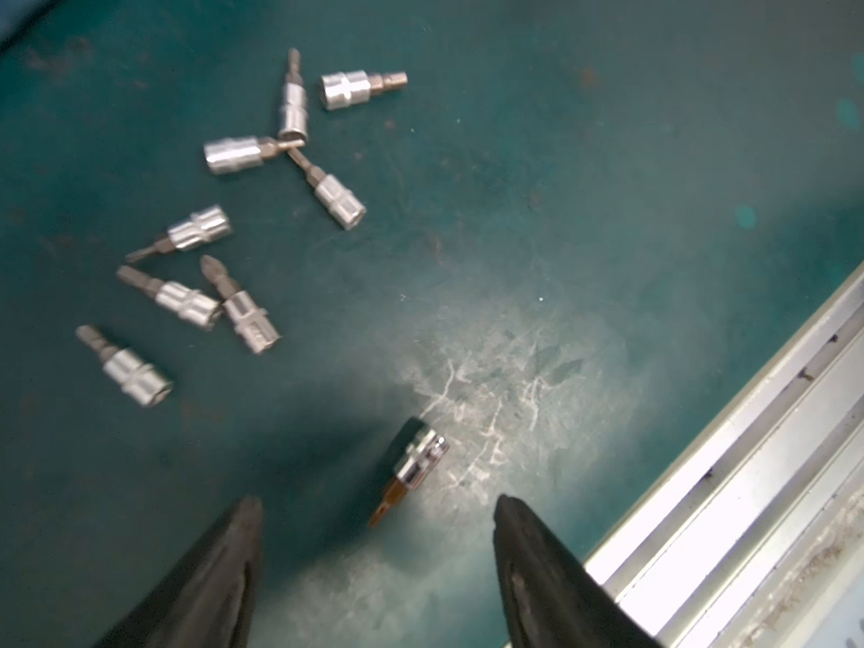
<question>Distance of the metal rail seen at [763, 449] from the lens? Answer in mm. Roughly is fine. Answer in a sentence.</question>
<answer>The metal rail seen at [763, 449] has a depth from the camera of 154 mm.</answer>
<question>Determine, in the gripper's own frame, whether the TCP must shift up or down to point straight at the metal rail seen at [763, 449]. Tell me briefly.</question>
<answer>It's down in the gripper's frame.</answer>
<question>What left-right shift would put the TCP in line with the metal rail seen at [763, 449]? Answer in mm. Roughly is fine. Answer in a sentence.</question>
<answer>The side-to-side move that centers the gripper on the metal rail seen at [763, 449] is 164 mm right.</answer>
